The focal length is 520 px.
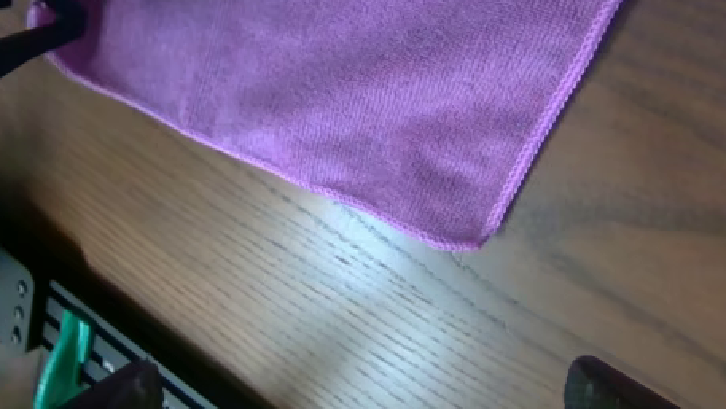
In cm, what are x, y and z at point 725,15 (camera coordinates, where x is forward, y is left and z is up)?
(16.5, -11.6, 6.1)

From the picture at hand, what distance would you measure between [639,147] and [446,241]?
8.0 centimetres

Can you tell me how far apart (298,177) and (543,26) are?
12.2 cm

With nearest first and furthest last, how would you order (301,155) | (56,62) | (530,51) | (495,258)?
1. (530,51)
2. (495,258)
3. (301,155)
4. (56,62)

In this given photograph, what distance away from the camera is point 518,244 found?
20.8 centimetres

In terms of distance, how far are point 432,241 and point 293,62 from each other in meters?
0.10

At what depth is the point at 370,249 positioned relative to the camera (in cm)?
23.8

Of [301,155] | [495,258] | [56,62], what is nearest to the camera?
[495,258]

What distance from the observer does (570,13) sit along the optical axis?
0.598 feet

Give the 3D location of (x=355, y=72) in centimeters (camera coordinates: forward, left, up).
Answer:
(22.3, 0.3, 5.7)

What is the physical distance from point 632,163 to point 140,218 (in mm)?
256

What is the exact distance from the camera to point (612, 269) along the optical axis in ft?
0.64

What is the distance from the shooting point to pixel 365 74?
0.725ft

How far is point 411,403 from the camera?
0.801 feet

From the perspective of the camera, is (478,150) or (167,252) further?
(167,252)

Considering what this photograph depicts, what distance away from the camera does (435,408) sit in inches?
9.39

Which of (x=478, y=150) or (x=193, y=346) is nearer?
(x=478, y=150)

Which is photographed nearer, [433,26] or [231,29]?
[433,26]

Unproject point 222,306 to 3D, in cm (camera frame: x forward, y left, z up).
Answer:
(28.5, 7.8, -5.6)

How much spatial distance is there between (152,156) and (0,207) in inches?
6.36

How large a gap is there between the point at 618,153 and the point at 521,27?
0.189 ft

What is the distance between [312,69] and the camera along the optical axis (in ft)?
0.76

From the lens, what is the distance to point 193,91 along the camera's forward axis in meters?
0.26
